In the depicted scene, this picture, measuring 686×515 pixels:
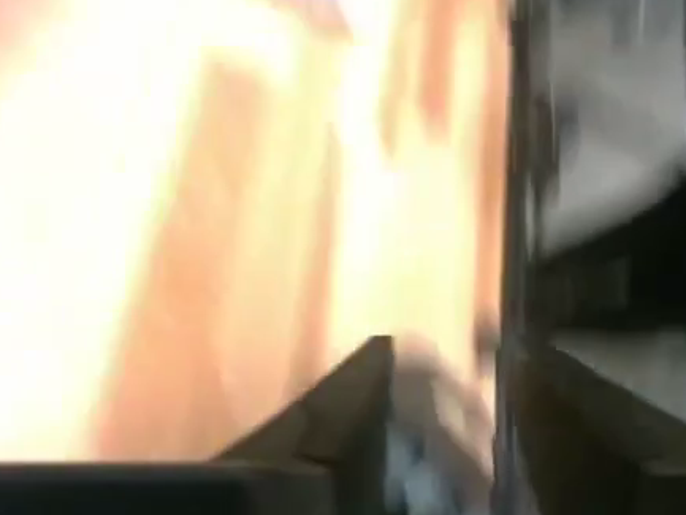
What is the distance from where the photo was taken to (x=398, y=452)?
307 mm

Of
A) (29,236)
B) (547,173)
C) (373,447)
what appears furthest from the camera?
(547,173)

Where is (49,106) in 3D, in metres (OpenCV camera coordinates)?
(-0.158, -0.082, 0.300)

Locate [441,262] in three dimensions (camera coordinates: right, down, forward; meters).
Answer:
(0.071, 0.003, 0.365)

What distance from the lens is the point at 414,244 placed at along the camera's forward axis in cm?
36.1

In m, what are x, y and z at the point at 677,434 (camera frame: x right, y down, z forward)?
(0.042, 0.022, 0.059)

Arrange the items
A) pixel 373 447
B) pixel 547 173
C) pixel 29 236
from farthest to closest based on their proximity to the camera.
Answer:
pixel 547 173 → pixel 29 236 → pixel 373 447

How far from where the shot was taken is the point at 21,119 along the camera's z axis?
29.3cm

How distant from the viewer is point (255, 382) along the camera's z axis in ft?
0.98

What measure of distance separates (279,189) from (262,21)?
121mm

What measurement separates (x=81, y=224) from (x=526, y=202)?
310 mm

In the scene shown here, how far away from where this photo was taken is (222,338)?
0.30 meters

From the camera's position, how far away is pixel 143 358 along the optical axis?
0.28 metres

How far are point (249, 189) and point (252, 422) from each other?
13.9 cm

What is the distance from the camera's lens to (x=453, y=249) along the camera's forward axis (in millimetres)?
371

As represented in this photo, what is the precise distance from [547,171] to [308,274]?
23.3cm

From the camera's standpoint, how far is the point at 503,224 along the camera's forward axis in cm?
38.9

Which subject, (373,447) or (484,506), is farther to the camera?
(484,506)

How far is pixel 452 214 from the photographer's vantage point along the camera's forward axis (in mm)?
377

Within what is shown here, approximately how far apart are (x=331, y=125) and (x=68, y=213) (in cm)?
16.8

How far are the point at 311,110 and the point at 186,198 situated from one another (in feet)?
0.35

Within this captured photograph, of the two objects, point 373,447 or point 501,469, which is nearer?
point 373,447
